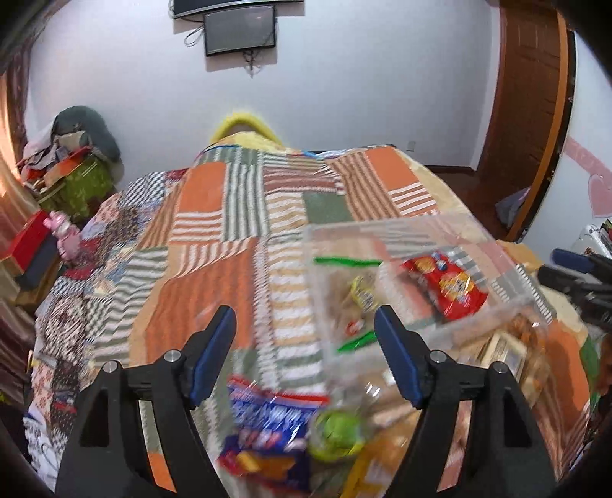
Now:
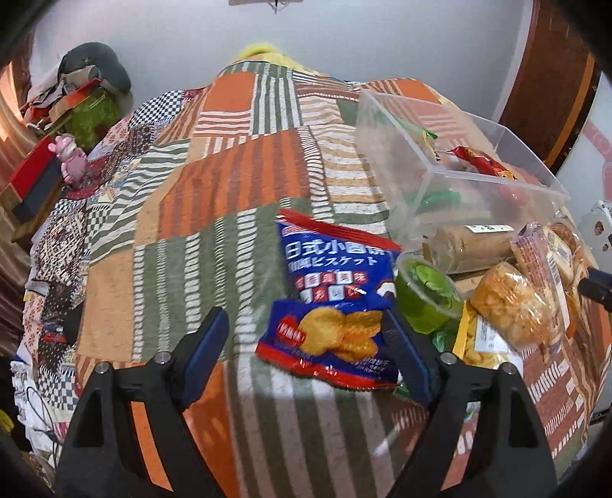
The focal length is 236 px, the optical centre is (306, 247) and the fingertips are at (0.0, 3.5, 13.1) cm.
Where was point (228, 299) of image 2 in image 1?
[199, 423]
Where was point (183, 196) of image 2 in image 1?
[163, 327]
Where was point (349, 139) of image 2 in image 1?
[299, 266]
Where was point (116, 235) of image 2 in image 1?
[114, 350]
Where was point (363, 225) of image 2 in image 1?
[301, 367]
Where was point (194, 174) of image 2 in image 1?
[171, 296]
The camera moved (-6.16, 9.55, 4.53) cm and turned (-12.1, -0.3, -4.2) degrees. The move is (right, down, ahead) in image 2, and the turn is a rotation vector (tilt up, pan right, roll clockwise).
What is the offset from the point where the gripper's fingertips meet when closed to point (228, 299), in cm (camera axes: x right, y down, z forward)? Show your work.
Same point in image 1: (199, 423)
Lens distortion: too large to triangulate
Depth ~ 16.6 cm
Right of the camera ~ -5.8 cm
Down from the camera ~ 3.9 cm
From the fingertips = (right, down, depth) - fingertips = (-5.8, 3.9, 16.6) - (0.0, 3.5, 13.1) = (-5.8, 0.4, 3.5) cm
Between the fingers? no
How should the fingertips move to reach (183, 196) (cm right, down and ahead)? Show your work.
Same point in image 1: (163, 327)
Lens distortion: too large to triangulate
Depth ~ 23.4 cm
Right of the camera ~ -13.8 cm
Down from the camera ~ -5.7 cm
From the fingertips = (right, down, depth) - fingertips = (-13.8, -5.7, 23.4) - (0.0, 3.5, 13.1) = (-13.8, -9.2, 10.3) cm
Between the fingers? no
